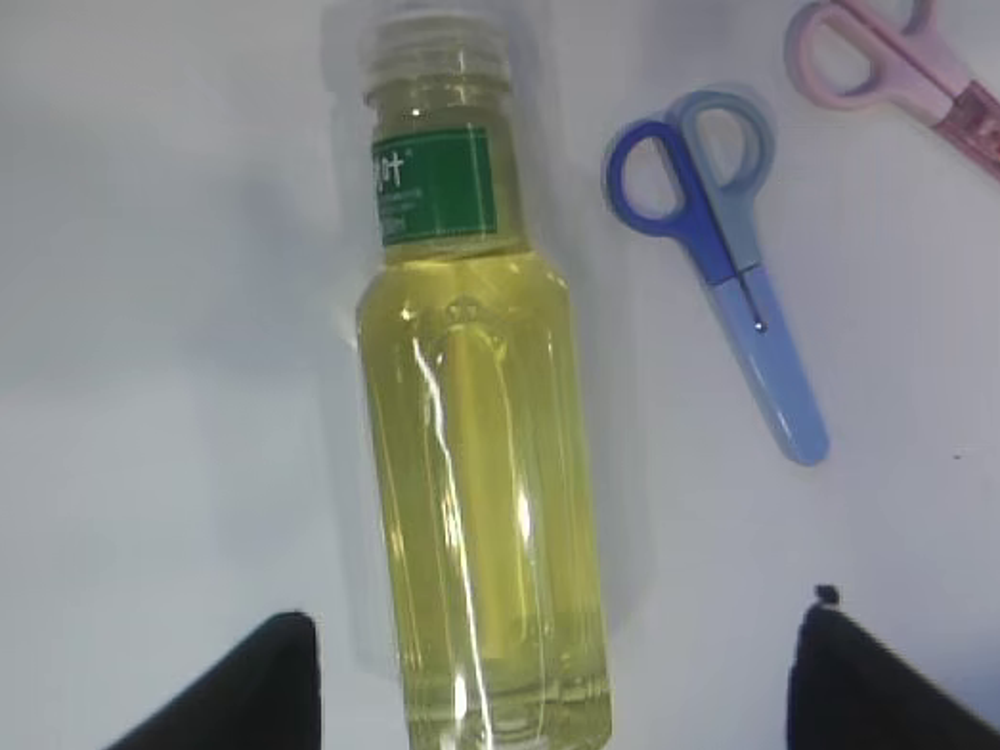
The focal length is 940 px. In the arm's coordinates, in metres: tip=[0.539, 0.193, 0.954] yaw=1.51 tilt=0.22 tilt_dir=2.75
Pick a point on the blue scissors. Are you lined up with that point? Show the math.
Blue scissors: pixel (712, 224)
Going straight down, the gripper lands at: (516, 479)
Gap right in the image ~ 0.064 m
Gap up in the image ~ 0.070 m
Image right, in the arm's axes = (cos(yaw), sin(yaw)) = (cos(1.51), sin(1.51)) = (0.061, 0.998)
Image up, in the arm's axes = (-sin(yaw), cos(yaw)) = (-0.998, 0.061)
Move = gap right * image right + gap up * image up = 0.064 * (0.061, 0.998) + 0.070 * (-0.998, 0.061) = (-0.066, 0.068) m
Target = tip + move = (0.539, 0.193) + (-0.066, 0.068) = (0.473, 0.261) m
Distance to move = sqrt((-0.066)**2 + 0.068**2) = 0.095 m
Lined up (within 0.02 m)? 0.095 >= 0.02, so no
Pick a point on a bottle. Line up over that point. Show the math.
Bottle: pixel (465, 320)
Going straight down, the gripper lands at: (516, 479)
Gap right in the image ~ -0.014 m
Gap up in the image ~ 0.042 m
Image right, in the arm's axes = (cos(yaw), sin(yaw)) = (cos(1.51), sin(1.51)) = (0.061, 0.998)
Image up, in the arm's axes = (-sin(yaw), cos(yaw)) = (-0.998, 0.061)
Move = gap right * image right + gap up * image up = -0.014 * (0.061, 0.998) + 0.042 * (-0.998, 0.061) = (-0.043, -0.011) m
Target = tip + move = (0.539, 0.193) + (-0.043, -0.011) = (0.496, 0.182) m
Distance to move = sqrt((-0.043)**2 + (-0.011)**2) = 0.044 m
Lined up to begin with (within 0.02 m)? 0.044 >= 0.02, so no
